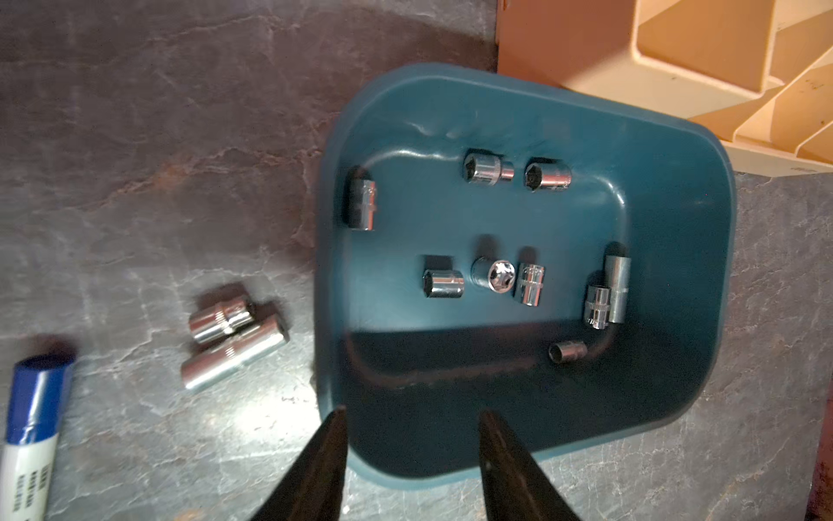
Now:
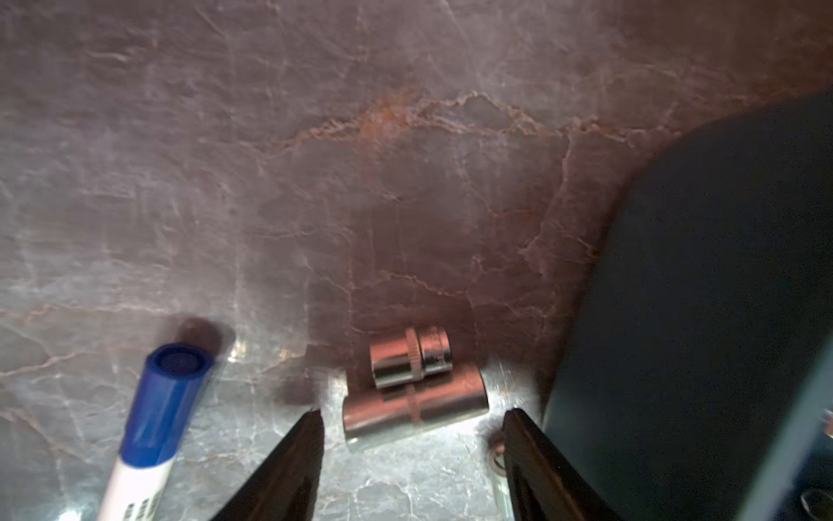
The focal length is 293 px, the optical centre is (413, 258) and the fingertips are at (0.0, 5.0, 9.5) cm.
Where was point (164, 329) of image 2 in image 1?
[30, 347]
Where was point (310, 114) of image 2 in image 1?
[115, 181]
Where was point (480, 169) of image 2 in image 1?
[247, 192]
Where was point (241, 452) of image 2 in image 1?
[116, 427]
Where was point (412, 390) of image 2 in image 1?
[230, 342]
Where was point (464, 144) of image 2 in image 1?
[230, 179]
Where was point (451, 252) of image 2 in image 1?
[243, 247]
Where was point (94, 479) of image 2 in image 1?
out of view
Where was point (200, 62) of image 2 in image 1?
[24, 164]
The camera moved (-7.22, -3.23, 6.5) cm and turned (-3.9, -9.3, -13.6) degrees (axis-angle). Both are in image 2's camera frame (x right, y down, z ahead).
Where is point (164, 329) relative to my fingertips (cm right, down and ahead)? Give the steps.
Same point in image 1: (30, 347)
Lens distortion: small
Without the rotation = (30, 347) rotated by (3.9, 9.3, 13.6) degrees = (133, 242)
Disparity in y = 242 - 329 = -87 px
Pixels from centre = 242 - 258 = -16 px
Depth = (focal length * move down - pixels from centre * move ahead) / disparity = (293 * (-3.23) - (-16) * 6.5) / (-87) = (-946.39 - (-104)) / (-87) = -842.39 / (-87) = 9.7 cm
Right of the camera = (x - centre x) * depth / focal length = (164 - 413) * 9.7 / 293 = -8.2 cm
Down from the camera = (y - centre y) * depth / focal length = (329 - 258) * 9.7 / 293 = 2.4 cm
From the fingertips = (right, down, depth) - fingertips = (-8.2, 2.4, 9.7) - (0.0, 5.0, 9.5) = (-8.2, -2.6, 0.2) cm
Between the fingers? no
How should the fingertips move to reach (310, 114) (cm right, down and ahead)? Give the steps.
Same point in image 1: (115, 181)
Lens distortion: small
Without the rotation = (115, 181) rotated by (3.9, 9.3, 13.6) degrees = (217, 115)
Disparity in x = 217 - 310 = -93 px
Pixels from centre = 217 - 413 = -196 px
Depth = (focal length * move right - pixels from centre * move ahead) / disparity = (293 * (-7.22) - (-196) * 6.5) / (-93) = (-2115.46 - (-1274)) / (-93) = -841.46 / (-93) = 9.0 cm
Right of the camera: about -3.2 cm
Down from the camera: about -4.1 cm
From the fingertips = (right, down, depth) - fingertips = (-3.2, -4.1, 9.0) - (0.0, 5.0, 9.5) = (-3.2, -9.1, -0.5) cm
Between the fingers? no
